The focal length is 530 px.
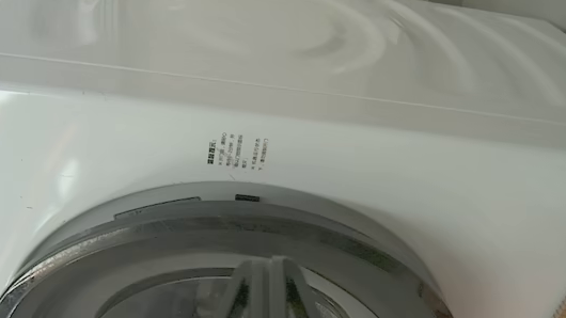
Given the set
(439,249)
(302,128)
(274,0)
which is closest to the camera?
(302,128)

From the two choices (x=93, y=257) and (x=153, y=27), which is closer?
(x=93, y=257)

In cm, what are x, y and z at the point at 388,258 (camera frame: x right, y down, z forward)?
(7.8, 7.8, 41.2)

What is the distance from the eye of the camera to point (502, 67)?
551 mm

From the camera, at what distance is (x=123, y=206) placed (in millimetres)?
409

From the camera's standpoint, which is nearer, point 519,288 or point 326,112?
point 326,112

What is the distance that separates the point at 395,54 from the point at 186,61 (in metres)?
0.212

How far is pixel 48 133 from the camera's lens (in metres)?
0.386

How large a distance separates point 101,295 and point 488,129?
1.165 feet

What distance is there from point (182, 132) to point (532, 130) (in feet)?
0.908

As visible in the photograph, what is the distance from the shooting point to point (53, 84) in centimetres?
37.8

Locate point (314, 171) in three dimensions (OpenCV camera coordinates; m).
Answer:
(0.021, 0.010, 0.416)

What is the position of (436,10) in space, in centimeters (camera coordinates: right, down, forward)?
(19.3, -19.3, 70.7)

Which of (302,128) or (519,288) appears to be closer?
(302,128)

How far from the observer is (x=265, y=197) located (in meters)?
0.408

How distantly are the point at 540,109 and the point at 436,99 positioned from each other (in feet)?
0.314

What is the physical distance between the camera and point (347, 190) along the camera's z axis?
1.405ft

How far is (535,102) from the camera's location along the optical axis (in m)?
0.484

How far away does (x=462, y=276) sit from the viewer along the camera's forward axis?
1.595 feet

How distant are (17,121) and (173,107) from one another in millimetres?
118

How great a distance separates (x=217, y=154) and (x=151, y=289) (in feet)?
0.509

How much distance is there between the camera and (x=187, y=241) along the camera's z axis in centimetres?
39.5

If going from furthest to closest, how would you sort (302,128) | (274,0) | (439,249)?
1. (274,0)
2. (439,249)
3. (302,128)
